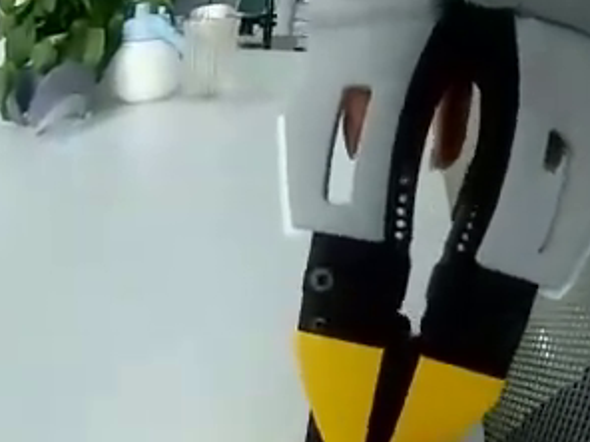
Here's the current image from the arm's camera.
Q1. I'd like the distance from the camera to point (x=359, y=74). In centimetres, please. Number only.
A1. 8.9

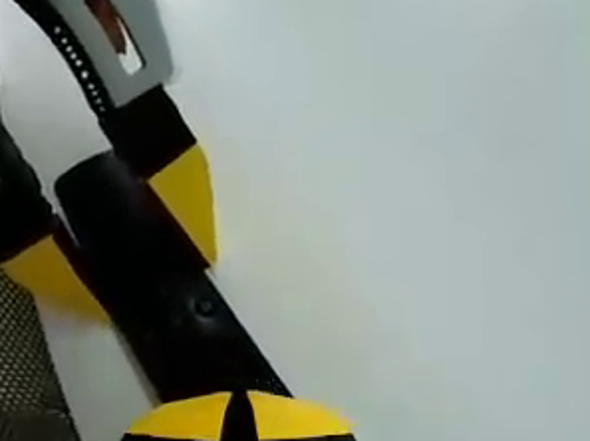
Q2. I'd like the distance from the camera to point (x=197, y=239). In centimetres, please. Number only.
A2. 14.5

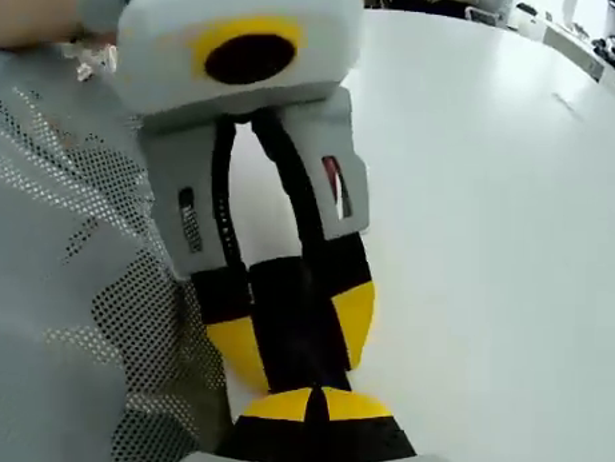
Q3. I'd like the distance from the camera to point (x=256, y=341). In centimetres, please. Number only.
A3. 11.3

